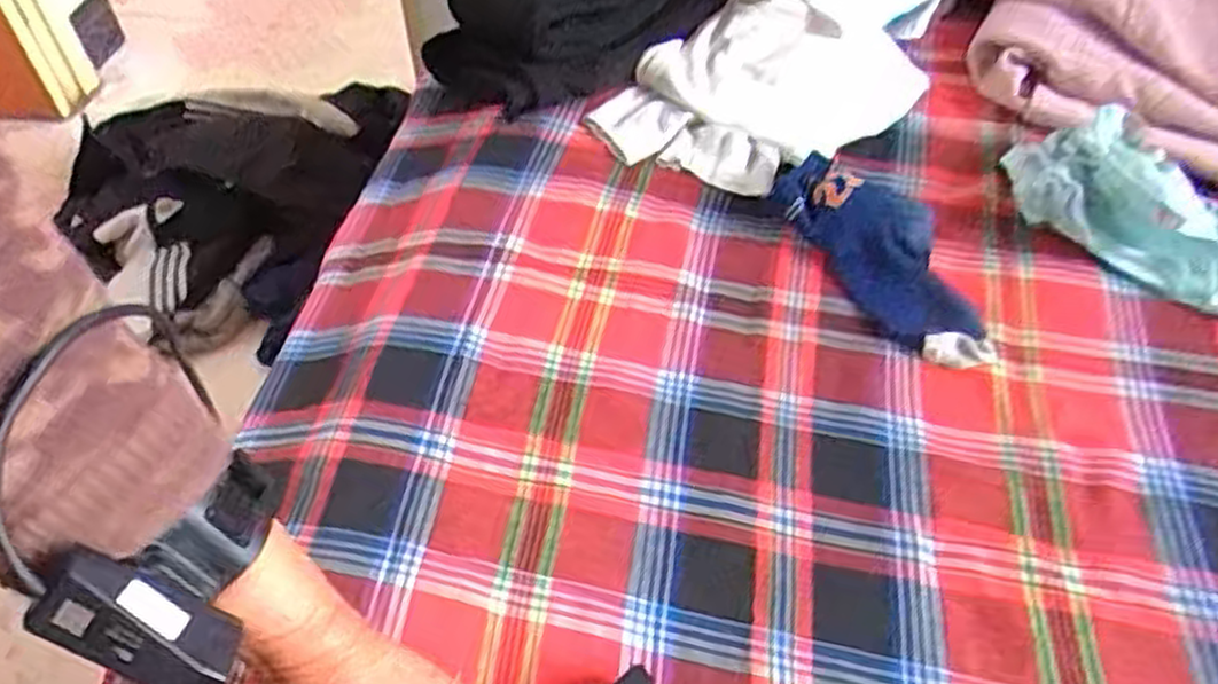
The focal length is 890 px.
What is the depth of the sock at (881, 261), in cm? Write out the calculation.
Endpoints: (811, 153), (979, 366)
Physical size ≈ 19.0 cm
Size in pixels = sqrt((979 - 811)^2 + (366 - 153)^2) = 271 px
Distance = focal length * physical size / size in pixels = 890 * 19.0 / 271 = 62.4 cm
